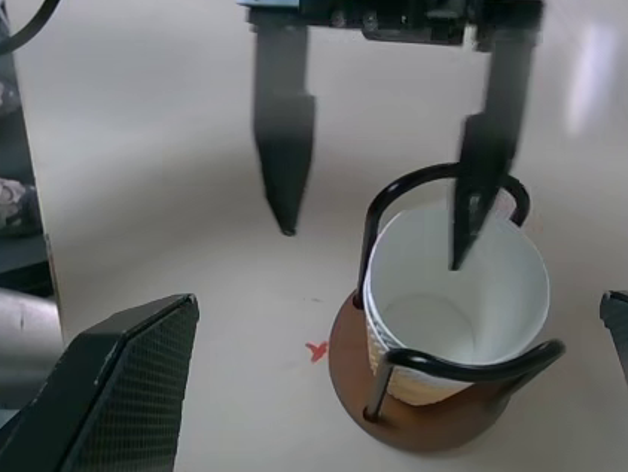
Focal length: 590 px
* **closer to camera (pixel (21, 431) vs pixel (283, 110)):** pixel (21, 431)
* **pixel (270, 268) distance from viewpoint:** 34.6 cm
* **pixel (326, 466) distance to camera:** 29.5 cm
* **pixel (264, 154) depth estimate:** 20.4 cm
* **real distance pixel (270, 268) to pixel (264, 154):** 15.0 cm
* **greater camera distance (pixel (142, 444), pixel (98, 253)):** pixel (98, 253)
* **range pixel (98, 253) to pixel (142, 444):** 29.3 cm
